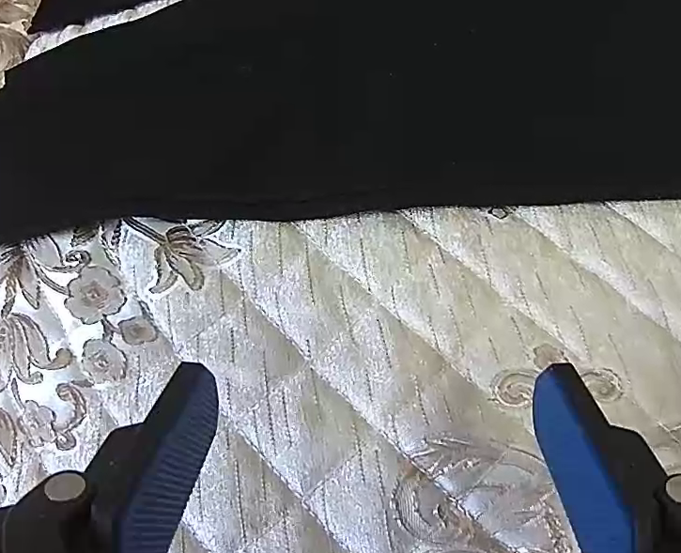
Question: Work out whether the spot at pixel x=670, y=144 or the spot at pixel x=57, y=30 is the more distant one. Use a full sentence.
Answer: Of the spot at pixel x=670, y=144 and the spot at pixel x=57, y=30, the one sitting further away is the spot at pixel x=57, y=30.

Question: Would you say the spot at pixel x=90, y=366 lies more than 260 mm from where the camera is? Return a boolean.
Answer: False

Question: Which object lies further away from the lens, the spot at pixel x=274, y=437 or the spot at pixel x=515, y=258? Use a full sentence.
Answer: Comparing the spot at pixel x=515, y=258 and the spot at pixel x=274, y=437, the more distant object is the spot at pixel x=515, y=258.

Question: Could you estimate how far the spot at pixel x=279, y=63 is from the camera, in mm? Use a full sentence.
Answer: The distance from the camera to the spot at pixel x=279, y=63 is 235 mm.

